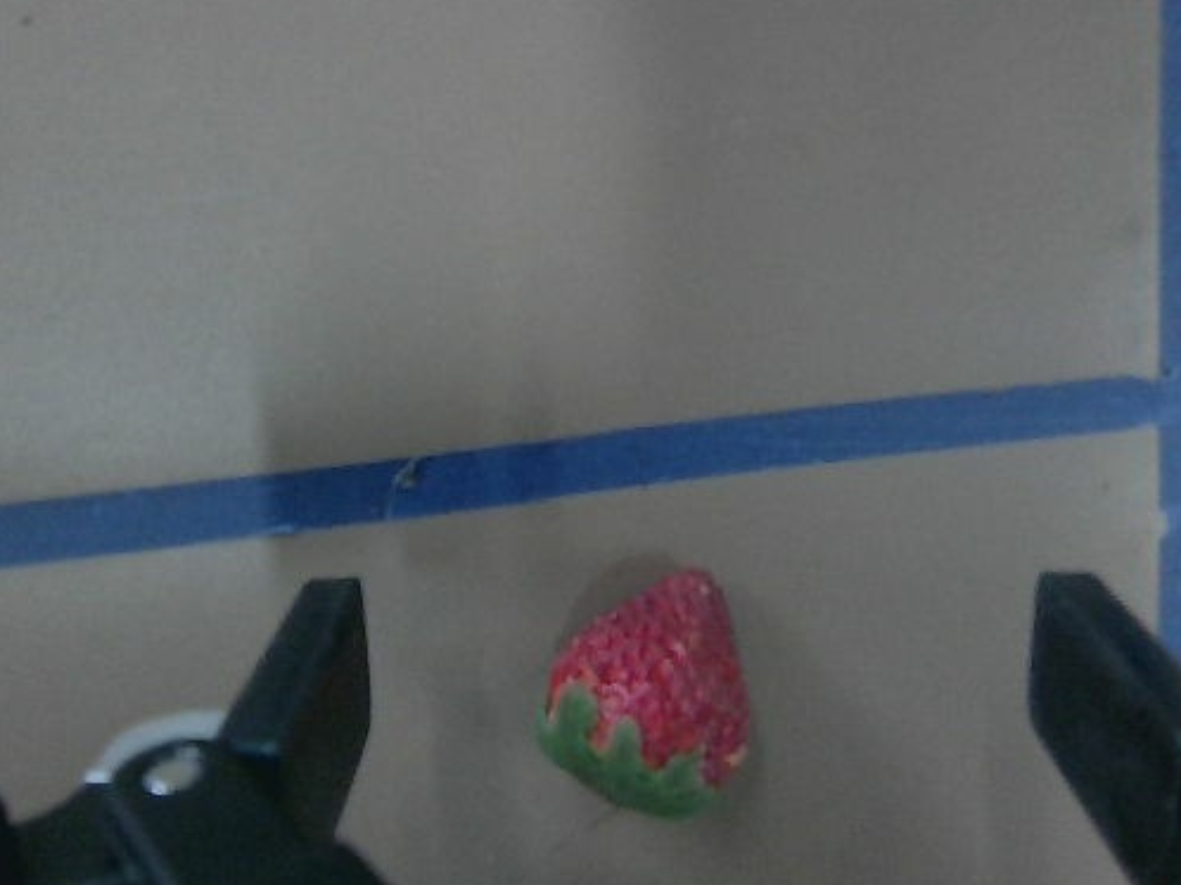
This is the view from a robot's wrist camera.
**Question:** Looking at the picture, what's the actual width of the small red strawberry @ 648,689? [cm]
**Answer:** 3.3

